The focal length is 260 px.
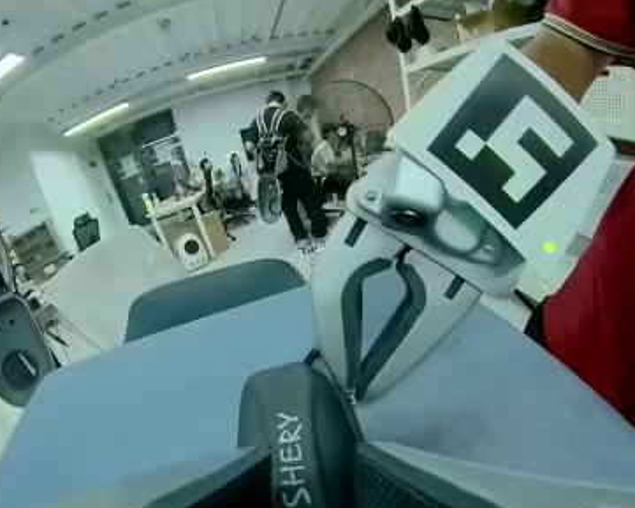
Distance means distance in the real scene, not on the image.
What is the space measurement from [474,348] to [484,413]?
2.69 inches

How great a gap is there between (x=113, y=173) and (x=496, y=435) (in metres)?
6.371

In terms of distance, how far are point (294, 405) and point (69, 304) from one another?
2.088 ft

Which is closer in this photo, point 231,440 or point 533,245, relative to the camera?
point 533,245

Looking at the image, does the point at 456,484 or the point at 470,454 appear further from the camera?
the point at 470,454

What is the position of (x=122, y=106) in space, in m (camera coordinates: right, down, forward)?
(-3.219, -2.672, 3.812)

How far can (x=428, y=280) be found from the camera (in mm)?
140

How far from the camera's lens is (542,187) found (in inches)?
3.61

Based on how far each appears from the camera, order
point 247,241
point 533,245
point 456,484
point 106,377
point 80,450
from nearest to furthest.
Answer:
point 456,484, point 533,245, point 80,450, point 106,377, point 247,241

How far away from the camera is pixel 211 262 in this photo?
3.207m

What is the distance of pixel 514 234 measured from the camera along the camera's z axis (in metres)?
0.101

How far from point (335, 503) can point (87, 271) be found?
0.740m

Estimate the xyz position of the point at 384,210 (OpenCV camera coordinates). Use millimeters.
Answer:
(31, -21, 125)

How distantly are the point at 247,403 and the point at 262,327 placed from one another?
0.182 metres

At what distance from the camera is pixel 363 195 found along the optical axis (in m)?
0.138

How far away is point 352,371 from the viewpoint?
0.498ft

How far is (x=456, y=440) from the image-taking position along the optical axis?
135 millimetres

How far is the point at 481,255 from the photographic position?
124 mm

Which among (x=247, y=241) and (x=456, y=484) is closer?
(x=456, y=484)

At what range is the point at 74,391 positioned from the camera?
9.38 inches

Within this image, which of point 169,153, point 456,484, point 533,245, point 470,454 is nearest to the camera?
point 456,484

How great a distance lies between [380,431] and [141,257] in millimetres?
825

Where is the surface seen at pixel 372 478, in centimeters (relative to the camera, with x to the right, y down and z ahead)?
(1.8, 7.2, 6.5)
